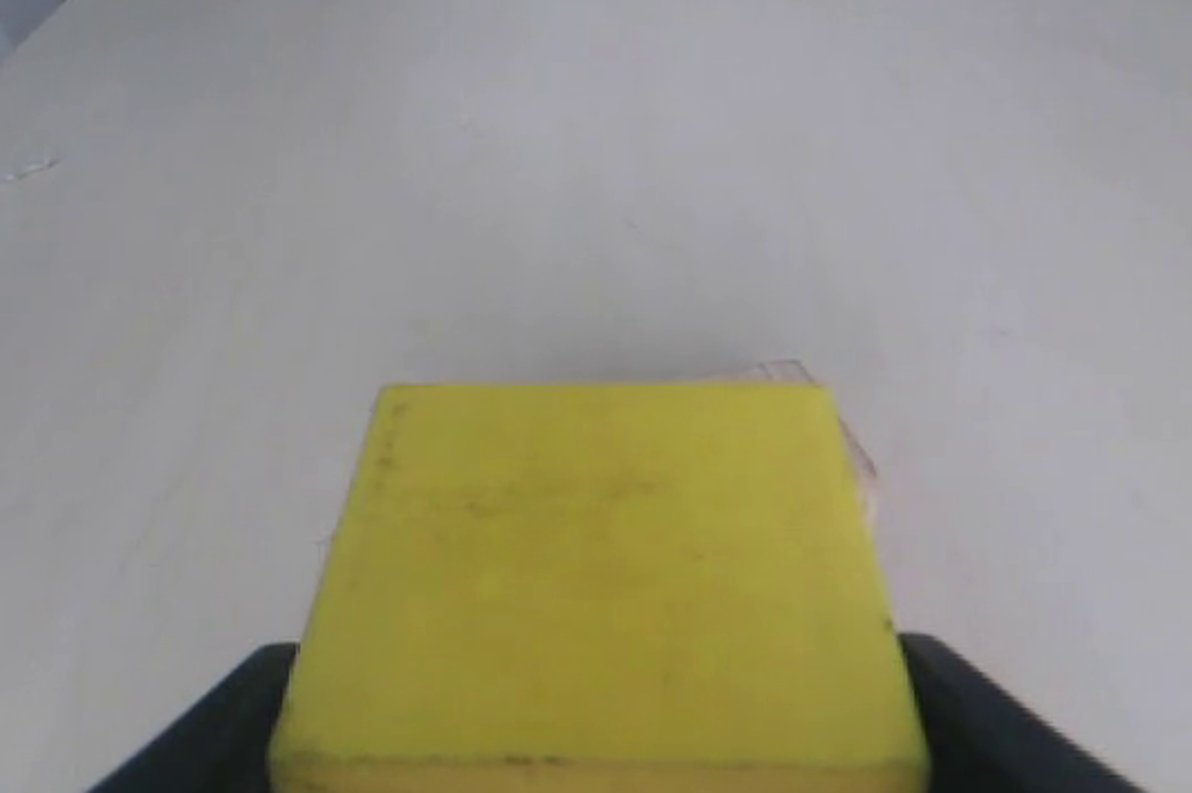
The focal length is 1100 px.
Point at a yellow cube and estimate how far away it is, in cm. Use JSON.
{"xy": [599, 747], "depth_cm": 9.4}
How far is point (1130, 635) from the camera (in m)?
0.288
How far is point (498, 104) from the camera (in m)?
0.563
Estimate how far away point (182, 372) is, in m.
0.391
